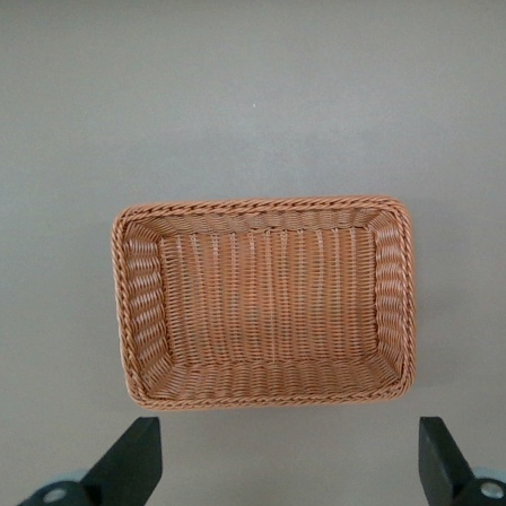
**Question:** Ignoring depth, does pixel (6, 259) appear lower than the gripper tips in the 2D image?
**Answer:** No.

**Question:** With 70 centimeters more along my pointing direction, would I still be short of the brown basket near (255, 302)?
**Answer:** No.

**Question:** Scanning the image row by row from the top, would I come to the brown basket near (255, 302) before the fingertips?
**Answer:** Yes.

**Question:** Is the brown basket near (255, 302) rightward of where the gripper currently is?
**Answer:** No.

